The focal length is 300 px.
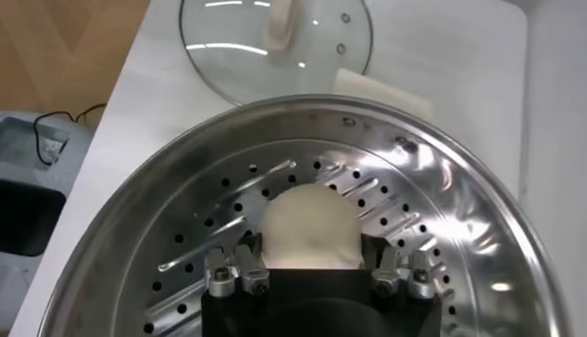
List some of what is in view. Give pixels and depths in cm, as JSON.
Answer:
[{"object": "baozi", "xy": [309, 227], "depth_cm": 22.8}, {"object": "perforated tray", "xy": [385, 198], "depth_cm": 26.0}]

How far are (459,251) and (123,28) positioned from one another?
132.5 centimetres

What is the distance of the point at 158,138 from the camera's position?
0.391 metres

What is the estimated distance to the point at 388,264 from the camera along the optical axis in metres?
0.168

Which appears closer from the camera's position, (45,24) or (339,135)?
(339,135)

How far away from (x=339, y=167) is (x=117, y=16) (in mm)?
1272

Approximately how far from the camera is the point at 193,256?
22.9cm

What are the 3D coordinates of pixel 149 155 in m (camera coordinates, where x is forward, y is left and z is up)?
(0.385, 0.190, 0.019)

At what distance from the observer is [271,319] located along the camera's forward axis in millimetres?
129

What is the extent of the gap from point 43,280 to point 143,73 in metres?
0.277

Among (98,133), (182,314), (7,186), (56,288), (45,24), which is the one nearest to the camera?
(56,288)

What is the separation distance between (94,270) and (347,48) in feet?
1.382

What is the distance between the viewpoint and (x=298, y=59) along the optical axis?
43.9 cm

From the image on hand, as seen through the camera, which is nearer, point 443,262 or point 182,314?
point 182,314

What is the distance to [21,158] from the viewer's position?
2.855 ft

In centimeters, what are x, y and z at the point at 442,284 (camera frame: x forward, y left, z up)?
(25.0, -12.2, -9.6)

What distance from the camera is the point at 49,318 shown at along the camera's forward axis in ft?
0.486

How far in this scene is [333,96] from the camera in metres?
0.197
